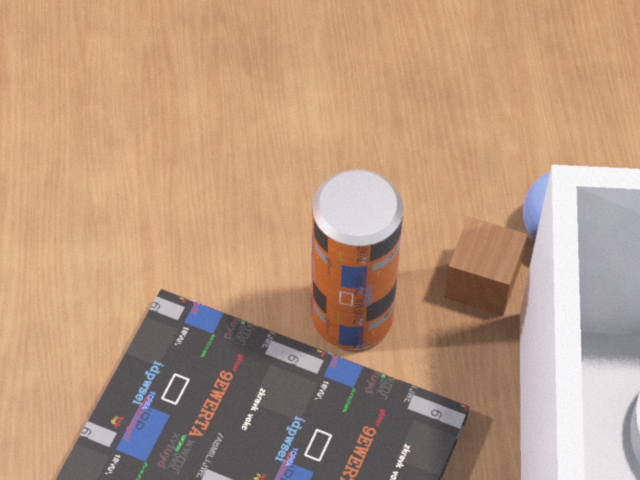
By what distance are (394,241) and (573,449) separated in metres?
0.187

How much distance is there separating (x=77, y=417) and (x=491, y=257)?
0.278 meters

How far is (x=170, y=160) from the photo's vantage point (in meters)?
1.185

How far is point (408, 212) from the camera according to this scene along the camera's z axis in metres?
1.165

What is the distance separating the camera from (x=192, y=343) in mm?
1092

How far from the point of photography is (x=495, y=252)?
110.2 cm

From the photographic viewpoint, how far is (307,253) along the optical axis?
1.147m

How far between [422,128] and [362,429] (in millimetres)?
242

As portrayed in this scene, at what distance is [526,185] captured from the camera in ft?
3.862

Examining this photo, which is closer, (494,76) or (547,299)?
(547,299)

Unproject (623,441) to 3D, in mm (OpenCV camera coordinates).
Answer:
(187, 124, 1074)

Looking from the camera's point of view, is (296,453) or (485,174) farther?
(485,174)

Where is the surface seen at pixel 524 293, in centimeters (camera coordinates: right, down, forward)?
(12.9, 3.4, 110.0)

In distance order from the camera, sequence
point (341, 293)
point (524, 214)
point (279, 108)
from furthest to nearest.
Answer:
point (279, 108)
point (524, 214)
point (341, 293)

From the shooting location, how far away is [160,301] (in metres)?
1.108

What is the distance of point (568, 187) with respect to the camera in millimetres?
972

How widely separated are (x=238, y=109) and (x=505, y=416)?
0.292 m

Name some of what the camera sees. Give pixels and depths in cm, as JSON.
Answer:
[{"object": "book", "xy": [255, 409], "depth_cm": 106.8}, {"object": "can", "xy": [355, 258], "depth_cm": 101.0}]
